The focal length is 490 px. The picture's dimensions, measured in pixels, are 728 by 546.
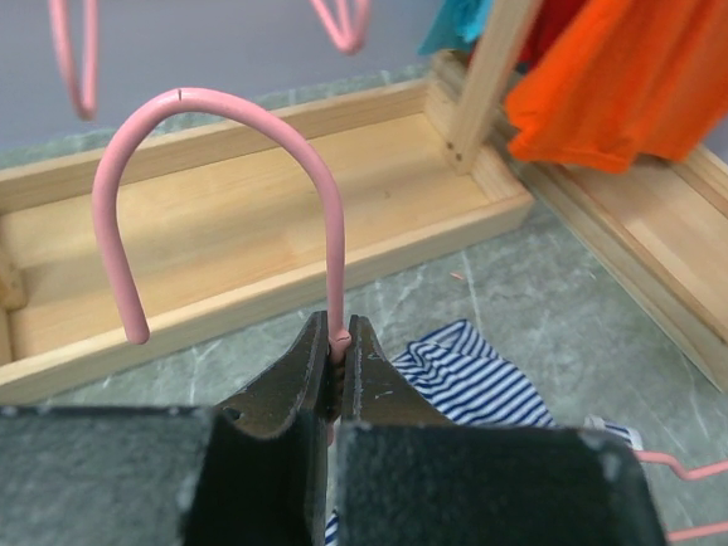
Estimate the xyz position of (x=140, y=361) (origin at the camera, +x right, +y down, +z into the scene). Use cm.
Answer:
(-20.8, 8.3, 45.8)

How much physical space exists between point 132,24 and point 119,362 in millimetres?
373

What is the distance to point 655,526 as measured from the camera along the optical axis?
3.1 centimetres

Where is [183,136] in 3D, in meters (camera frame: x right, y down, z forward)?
(-0.205, -0.155, 0.556)

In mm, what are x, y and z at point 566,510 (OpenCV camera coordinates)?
(12, 15, 30)

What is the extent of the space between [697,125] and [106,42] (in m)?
0.708

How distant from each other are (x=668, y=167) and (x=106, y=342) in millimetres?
742

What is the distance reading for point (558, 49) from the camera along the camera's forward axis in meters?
0.422

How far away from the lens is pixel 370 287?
539 millimetres

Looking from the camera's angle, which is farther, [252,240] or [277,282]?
[252,240]

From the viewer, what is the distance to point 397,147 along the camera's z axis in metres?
0.650

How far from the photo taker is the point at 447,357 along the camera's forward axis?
45.9 centimetres

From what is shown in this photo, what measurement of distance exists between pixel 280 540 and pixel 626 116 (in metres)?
0.492

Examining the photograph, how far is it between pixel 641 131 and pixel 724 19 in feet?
0.391

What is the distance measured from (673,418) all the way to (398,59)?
59.6cm

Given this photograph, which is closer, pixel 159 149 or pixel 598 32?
pixel 598 32

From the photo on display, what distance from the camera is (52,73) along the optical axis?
54.4 cm

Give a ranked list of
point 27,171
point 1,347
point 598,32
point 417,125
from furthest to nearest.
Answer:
point 417,125 → point 27,171 → point 1,347 → point 598,32

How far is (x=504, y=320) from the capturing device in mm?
537

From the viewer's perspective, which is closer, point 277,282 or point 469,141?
point 277,282

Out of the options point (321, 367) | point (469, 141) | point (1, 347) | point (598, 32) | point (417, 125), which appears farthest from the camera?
point (417, 125)

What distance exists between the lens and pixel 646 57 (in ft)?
1.321

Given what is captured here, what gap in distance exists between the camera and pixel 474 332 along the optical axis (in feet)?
1.708
